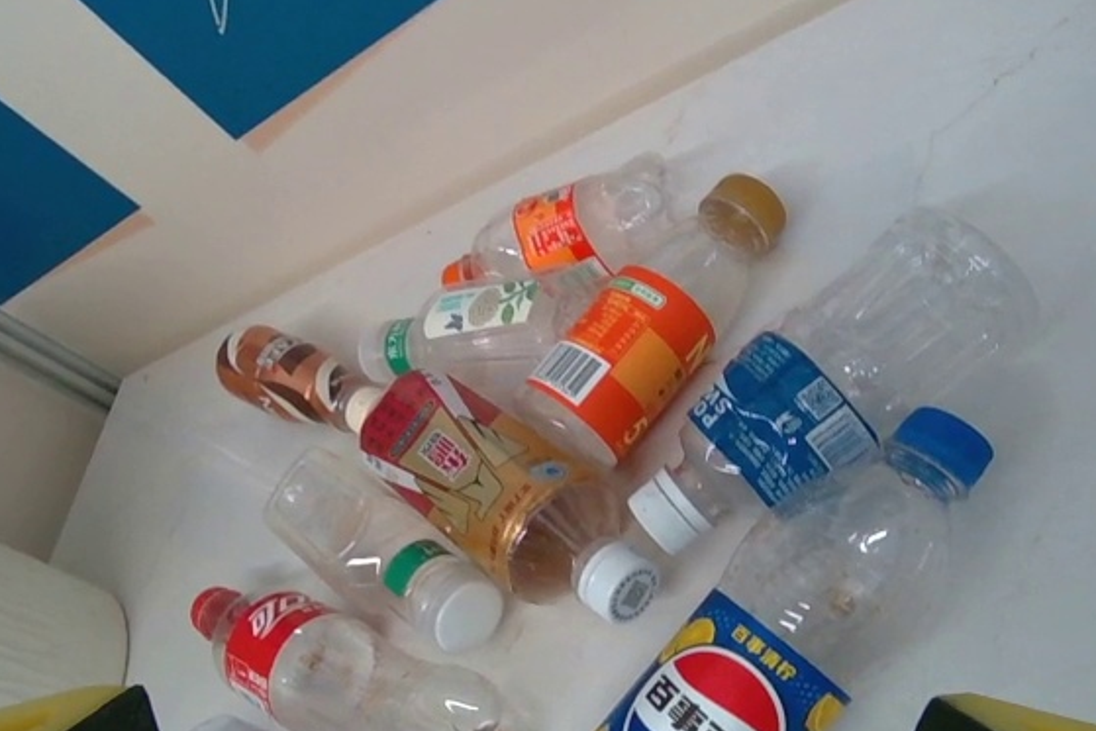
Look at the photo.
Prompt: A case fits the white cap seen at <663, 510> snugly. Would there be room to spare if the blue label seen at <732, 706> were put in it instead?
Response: no

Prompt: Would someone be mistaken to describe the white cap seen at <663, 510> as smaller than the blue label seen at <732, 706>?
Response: no

